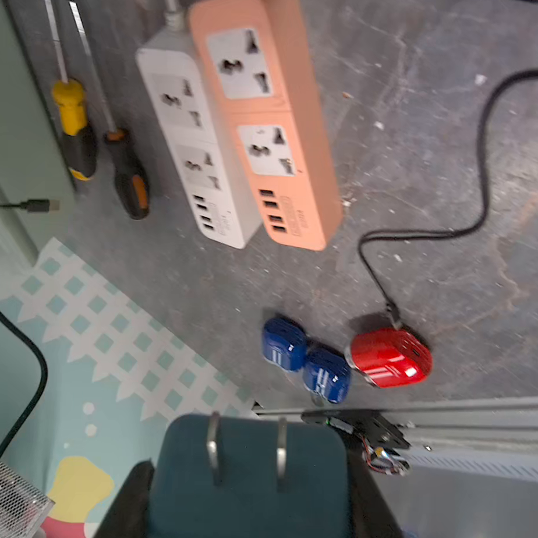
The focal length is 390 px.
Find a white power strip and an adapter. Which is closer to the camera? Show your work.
White power strip: at (212, 176), depth ≈ 28.9 cm
Adapter: at (247, 20), depth ≈ 18.8 cm
Comparison: 18.8 < 28.9
Closer: adapter
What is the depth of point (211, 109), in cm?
24.5
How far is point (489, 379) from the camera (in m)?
0.326
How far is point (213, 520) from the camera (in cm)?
8.0
